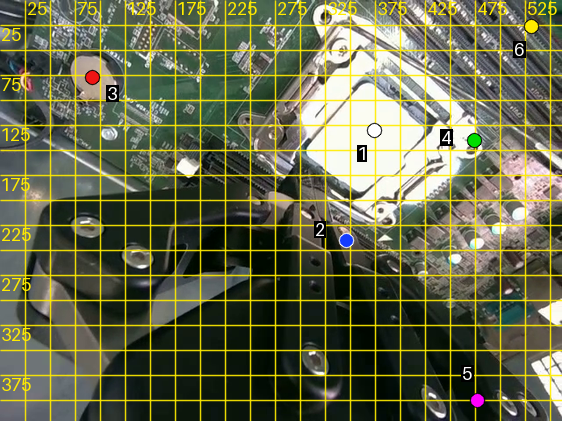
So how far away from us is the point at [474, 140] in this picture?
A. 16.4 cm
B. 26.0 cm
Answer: A
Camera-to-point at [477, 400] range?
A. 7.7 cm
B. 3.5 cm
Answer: A
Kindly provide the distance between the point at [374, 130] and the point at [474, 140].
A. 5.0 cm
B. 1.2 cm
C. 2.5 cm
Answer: A
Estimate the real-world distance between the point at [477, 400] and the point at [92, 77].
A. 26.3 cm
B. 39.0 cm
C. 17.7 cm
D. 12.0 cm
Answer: C
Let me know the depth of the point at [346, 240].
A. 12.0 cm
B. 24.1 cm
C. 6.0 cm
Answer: A
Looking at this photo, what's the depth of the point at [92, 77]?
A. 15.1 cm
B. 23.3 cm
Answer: A
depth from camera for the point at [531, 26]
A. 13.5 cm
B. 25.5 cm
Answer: A
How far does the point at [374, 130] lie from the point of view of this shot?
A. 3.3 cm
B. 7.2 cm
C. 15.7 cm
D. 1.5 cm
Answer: C
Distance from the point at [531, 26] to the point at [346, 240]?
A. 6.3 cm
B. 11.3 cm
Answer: B
